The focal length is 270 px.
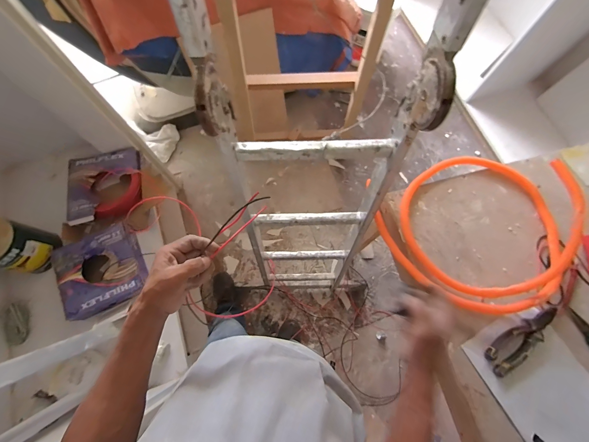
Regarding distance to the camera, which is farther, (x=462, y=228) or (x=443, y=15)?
(x=462, y=228)

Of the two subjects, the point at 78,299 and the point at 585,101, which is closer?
the point at 78,299

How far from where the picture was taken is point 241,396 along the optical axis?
365mm

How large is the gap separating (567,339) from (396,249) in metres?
0.418

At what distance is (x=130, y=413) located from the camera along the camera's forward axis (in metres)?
0.372

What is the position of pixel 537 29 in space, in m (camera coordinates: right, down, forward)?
(1.504, -1.183, 1.682)

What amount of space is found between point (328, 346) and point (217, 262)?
27.77 inches

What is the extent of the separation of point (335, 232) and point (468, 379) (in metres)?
0.932

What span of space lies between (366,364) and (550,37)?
213.5 cm

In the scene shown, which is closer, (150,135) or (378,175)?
(378,175)

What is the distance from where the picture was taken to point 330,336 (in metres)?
1.349

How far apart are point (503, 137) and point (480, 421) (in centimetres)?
167.8

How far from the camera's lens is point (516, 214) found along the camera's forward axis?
701mm

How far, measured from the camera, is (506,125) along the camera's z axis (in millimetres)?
1639

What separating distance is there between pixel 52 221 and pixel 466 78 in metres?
2.228

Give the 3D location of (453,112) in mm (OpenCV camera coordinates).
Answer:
(979, -669, 1672)

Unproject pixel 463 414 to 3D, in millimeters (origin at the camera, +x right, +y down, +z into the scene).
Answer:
(379, 434, 610)

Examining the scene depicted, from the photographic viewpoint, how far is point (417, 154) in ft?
5.536

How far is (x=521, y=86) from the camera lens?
1588 mm

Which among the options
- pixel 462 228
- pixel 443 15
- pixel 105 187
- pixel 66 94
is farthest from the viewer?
pixel 105 187

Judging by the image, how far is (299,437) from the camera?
12.49 inches

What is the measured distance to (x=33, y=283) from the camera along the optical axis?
1.015m

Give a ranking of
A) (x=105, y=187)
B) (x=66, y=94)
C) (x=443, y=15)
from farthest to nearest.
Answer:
(x=105, y=187) > (x=66, y=94) > (x=443, y=15)
